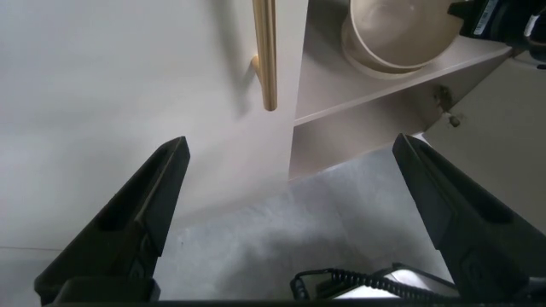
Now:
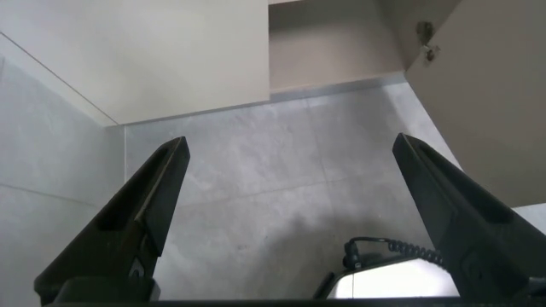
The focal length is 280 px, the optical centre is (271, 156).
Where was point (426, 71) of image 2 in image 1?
[450, 133]
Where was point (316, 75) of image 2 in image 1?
[332, 153]
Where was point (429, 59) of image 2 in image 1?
[454, 125]
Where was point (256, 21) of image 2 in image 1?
[278, 149]
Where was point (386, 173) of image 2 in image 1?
[422, 239]
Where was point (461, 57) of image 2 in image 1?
[498, 128]
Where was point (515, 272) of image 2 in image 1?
on the gripper
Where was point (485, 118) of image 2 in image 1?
[537, 191]
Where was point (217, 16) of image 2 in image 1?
[235, 158]
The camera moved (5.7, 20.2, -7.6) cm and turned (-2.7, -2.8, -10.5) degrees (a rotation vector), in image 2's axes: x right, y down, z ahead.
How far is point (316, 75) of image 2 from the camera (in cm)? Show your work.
In image 1: (332, 153)
Lens distortion: small
Corrected for the turn = (332, 153) rotated by (2.7, 2.8, 10.5) degrees = (347, 152)
Disparity in y = 152 - 75 = 77 px
Pixels from centre = 152 - 156 = -4 px
Depth = (focal length × move down - pixels from centre × move ahead) / disparity = (280 × 20.2 - (-4) × (-7.6)) / 77 = (5656 - 30.4) / 77 = 5625.6 / 77 = 73.1 cm
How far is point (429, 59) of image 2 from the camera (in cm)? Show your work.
In image 1: (454, 125)
Lens distortion: small
Corrected for the turn = (454, 125) rotated by (2.7, 2.8, 10.5) degrees = (479, 147)
Disparity in y = 147 - 59 = 88 px
Pixels from centre = 147 - 156 = -9 px
Depth = (focal length × move down - pixels from centre × move ahead) / disparity = (280 × 20.2 - (-9) × (-7.6)) / 88 = (5656 - 68.4) / 88 = 5587.6 / 88 = 63.5 cm
